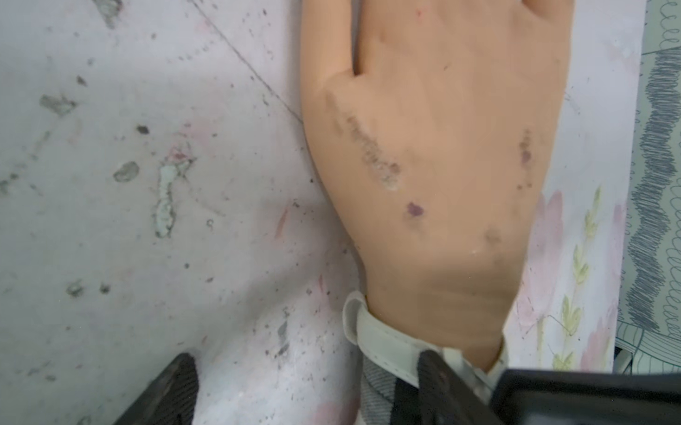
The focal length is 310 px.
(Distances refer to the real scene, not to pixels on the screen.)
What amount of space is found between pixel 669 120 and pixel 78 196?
1.904 feet

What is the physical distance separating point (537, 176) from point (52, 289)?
142 millimetres

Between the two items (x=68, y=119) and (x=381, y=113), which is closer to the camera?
(x=68, y=119)

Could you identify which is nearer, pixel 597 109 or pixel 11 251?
pixel 11 251

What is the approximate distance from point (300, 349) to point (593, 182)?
329 millimetres

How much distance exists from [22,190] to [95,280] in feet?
0.083

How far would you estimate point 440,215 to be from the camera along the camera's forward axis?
0.324 feet

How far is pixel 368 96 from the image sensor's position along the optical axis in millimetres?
94

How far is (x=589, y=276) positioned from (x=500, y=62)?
1.071 feet

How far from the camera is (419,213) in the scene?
0.319 ft

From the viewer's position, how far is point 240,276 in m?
0.099

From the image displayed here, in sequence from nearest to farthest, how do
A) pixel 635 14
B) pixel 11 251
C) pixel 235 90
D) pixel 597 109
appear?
pixel 11 251
pixel 235 90
pixel 597 109
pixel 635 14

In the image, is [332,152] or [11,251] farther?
[332,152]

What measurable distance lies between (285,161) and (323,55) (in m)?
0.033

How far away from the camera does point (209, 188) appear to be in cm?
8.9

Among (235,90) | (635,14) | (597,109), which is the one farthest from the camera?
(635,14)

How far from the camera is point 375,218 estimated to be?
9.8 centimetres

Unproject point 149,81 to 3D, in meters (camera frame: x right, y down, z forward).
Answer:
(-0.050, -0.032, 0.075)

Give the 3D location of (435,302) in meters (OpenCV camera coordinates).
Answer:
(0.029, 0.026, 0.103)

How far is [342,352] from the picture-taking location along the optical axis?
134 millimetres

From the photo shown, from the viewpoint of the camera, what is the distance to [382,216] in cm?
9.8

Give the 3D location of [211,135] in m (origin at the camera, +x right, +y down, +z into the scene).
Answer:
(-0.038, -0.021, 0.087)

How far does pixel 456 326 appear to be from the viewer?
0.347 feet
